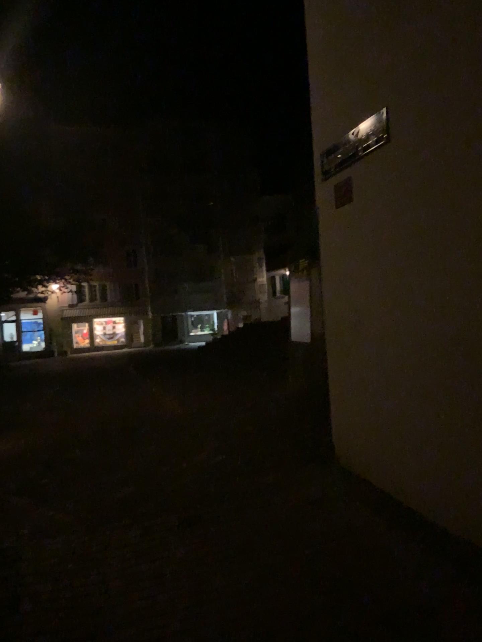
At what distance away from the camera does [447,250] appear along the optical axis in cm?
279

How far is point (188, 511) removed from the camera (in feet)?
12.7

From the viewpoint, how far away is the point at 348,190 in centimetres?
370

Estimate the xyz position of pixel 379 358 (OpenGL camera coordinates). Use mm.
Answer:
(901, -289, -3479)

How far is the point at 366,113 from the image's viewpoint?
3.39 m

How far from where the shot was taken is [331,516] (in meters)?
3.56

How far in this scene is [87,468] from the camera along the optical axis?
4973 millimetres

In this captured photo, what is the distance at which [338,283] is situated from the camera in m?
3.89

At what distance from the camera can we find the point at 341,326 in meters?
3.90

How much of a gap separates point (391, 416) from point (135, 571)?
5.86 feet

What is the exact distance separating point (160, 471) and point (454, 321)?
3.05 m

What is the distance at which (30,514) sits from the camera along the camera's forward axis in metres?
3.99

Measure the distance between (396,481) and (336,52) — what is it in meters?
2.91

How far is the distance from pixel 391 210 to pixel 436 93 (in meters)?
0.70

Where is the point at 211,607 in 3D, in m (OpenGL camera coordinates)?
(-0.15, -1.47, -2.69)

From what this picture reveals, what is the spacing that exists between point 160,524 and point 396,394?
1.82m

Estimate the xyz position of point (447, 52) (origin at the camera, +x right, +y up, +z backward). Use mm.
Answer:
(1023, 1293, -2658)
